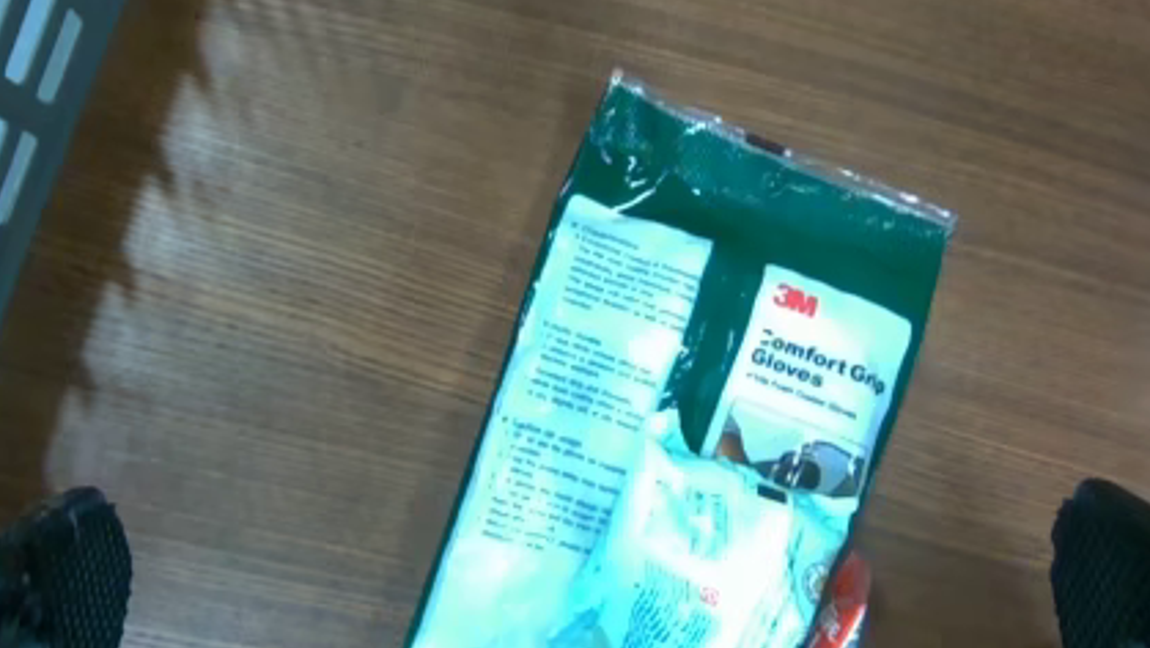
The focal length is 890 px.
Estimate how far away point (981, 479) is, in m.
0.322
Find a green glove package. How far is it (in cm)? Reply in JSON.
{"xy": [734, 278], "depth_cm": 30.3}
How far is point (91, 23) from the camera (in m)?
0.269
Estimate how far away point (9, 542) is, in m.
0.079
